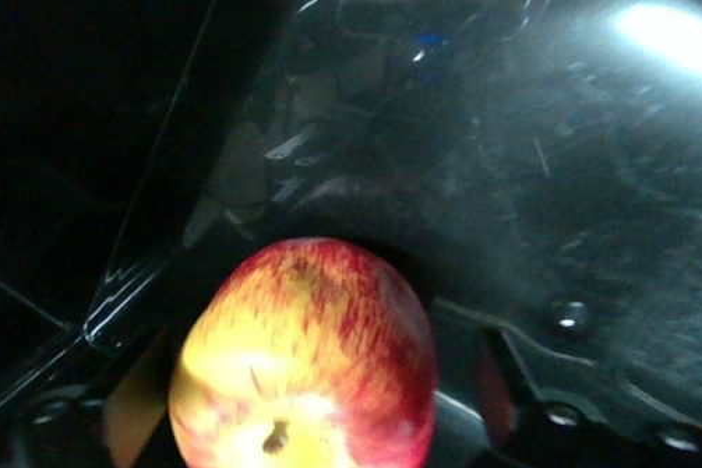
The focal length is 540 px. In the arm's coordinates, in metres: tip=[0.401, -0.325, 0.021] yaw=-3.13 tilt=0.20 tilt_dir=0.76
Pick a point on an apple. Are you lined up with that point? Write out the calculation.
Apple: pixel (304, 373)
Going straight down, the gripper lands at: (323, 367)
Error right in the picture ≈ 0.006 m, after correcting for the viewing angle (in raw pixels, the point is left of the landing spot)
Error up in the picture ≈ 0.027 m
Picture right, in the arm's axes = (cos(yaw), sin(yaw)) = (cos(-3.13), sin(-3.13)) = (-1.000, -0.012)
Picture up, in the arm's axes = (-sin(yaw), cos(yaw)) = (0.012, -1.000)
Move = error right · picture right + error up · picture up = 0.006 · (-1.000, -0.012) + 0.027 · (0.012, -1.000) = (-0.006, -0.027) m
Target = tip + move = (0.401, -0.325) + (-0.006, -0.027) = (0.395, -0.352) m
Length of the move = √((-0.006)² + (-0.027)²) = 0.028 m
Lined up (within 0.02 m)? 0.028 ≥ 0.02, so no
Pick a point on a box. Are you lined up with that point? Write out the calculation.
Box: pixel (687, 46)
Going straight down, the gripper lands at: (323, 367)
Error right in the picture ≈ 0.104 m
Error up in the picture ≈ 0.093 m
Picture right, in the arm's axes = (cos(yaw), sin(yaw)) = (cos(-3.13), sin(-3.13)) = (-1.000, -0.012)
Picture up, in the arm's axes = (-sin(yaw), cos(yaw)) = (0.012, -1.000)
Move = error right · picture right + error up · picture up = 0.104 · (-1.000, -0.012) + 0.093 · (0.012, -1.000) = (-0.103, -0.094) m
Target = tip + move = (0.401, -0.325) + (-0.103, -0.094) = (0.298, -0.419) m
Length of the move = √((-0.103)² + (-0.094)²) = 0.139 m
Lined up (within 0.02 m)? 0.139 ≥ 0.02, so no
